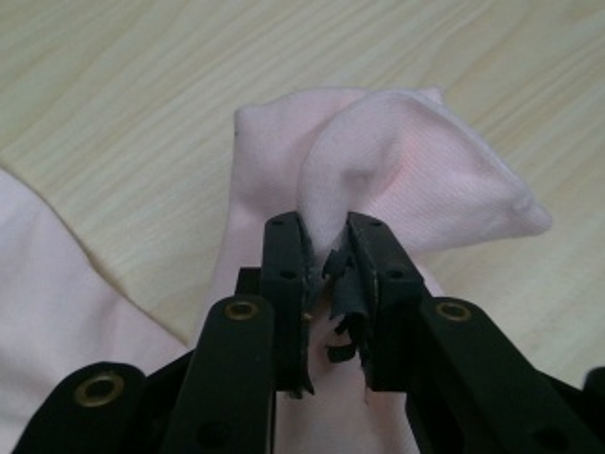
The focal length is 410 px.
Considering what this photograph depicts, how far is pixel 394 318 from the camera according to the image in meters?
0.078

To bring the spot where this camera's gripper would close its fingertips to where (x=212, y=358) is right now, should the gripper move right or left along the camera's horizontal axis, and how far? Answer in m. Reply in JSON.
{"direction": "left", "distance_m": 0.019}

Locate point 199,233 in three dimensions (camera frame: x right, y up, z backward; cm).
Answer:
(-4.2, -0.3, -16.4)

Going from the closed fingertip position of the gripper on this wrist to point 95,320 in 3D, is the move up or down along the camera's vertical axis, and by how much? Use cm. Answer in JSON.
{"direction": "down", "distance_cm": 2.8}

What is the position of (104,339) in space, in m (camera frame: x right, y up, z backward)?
(-0.075, -0.043, -0.153)

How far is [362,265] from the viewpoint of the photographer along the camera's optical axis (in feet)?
0.292

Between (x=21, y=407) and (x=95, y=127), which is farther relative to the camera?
(x=95, y=127)

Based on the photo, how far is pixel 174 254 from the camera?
16.2cm

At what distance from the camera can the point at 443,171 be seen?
0.350 ft

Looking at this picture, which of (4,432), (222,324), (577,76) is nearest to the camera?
(222,324)

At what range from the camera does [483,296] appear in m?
0.165

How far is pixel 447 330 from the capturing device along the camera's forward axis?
0.224ft

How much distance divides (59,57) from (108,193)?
7.0cm

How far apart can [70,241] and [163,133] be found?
58 mm

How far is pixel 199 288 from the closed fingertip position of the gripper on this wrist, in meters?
0.067

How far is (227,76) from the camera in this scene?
182mm

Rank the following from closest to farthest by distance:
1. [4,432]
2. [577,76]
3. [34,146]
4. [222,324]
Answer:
[222,324] → [4,432] → [34,146] → [577,76]

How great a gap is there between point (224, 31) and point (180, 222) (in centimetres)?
9.2

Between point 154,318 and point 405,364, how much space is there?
0.109 meters

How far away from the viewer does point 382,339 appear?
0.258ft

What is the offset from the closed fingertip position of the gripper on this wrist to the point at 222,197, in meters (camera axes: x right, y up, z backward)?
(-0.039, 0.020, -0.055)

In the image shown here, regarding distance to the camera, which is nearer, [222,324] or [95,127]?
[222,324]

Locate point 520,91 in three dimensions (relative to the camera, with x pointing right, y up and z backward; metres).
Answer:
(0.099, 0.061, -0.189)

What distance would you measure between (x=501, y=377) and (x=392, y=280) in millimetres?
24

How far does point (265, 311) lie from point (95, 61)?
0.166 metres

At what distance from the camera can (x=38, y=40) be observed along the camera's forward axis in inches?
7.13

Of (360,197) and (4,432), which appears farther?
(4,432)
